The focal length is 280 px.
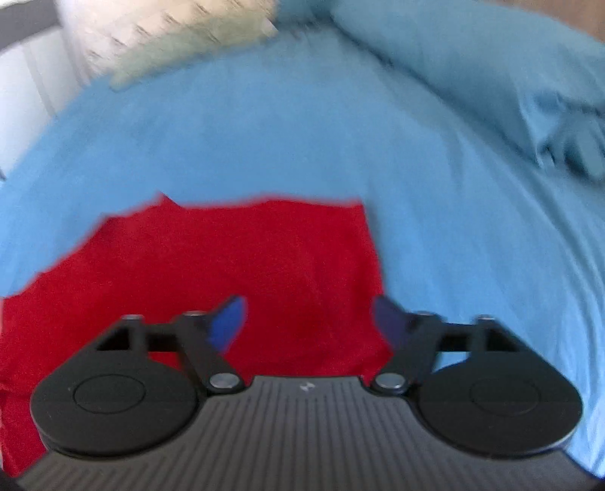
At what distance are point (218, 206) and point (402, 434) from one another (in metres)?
0.248

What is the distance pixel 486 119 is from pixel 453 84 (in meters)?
0.080

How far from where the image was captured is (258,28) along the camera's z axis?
0.729 metres

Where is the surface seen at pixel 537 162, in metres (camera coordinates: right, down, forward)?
(0.267, -0.090, 0.238)

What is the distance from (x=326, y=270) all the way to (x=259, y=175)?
0.142 m

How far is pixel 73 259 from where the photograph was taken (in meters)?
0.232

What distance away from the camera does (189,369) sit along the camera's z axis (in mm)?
65

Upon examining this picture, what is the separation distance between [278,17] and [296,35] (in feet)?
0.575

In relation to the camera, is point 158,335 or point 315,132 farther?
point 315,132

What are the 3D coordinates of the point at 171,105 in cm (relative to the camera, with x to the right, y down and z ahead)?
(-29.7, -29.1, 50.9)

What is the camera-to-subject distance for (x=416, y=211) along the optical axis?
0.223 m

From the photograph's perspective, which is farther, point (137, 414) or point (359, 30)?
point (359, 30)

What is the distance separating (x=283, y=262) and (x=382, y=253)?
7.3 centimetres

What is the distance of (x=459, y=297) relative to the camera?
6.65 inches

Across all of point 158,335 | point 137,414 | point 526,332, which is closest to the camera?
point 137,414

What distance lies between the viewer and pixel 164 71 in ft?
2.488

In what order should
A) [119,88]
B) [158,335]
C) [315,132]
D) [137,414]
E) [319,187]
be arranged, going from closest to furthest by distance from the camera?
[137,414] → [158,335] → [319,187] → [315,132] → [119,88]

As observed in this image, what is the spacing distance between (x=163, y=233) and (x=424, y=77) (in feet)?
1.528

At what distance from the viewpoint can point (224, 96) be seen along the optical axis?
1.570ft

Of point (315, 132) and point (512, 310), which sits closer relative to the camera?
point (512, 310)

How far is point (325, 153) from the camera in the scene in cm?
29.6

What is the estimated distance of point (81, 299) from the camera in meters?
0.196

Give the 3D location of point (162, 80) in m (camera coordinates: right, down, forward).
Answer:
(-0.477, -0.518, 0.718)
